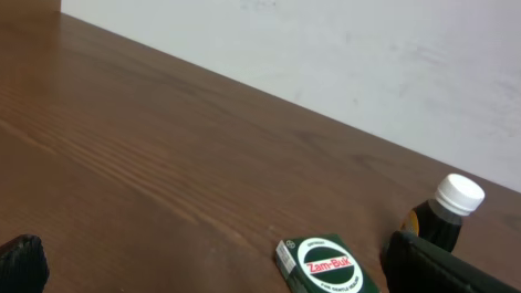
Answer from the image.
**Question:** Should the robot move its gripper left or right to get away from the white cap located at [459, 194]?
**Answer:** Left

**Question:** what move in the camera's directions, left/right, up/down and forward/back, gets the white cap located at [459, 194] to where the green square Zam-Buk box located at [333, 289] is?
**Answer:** Left: 10.2 centimeters / down: 7.3 centimeters / back: 0.4 centimeters

